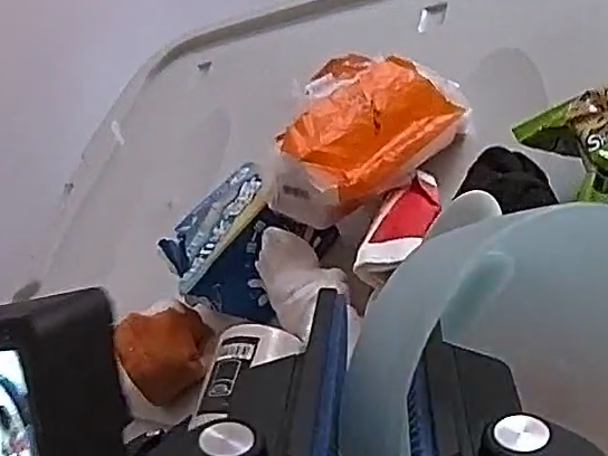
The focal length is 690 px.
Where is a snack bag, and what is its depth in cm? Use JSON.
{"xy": [367, 127], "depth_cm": 34.2}
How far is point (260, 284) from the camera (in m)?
0.34
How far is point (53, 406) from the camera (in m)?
0.15
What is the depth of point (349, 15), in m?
0.54
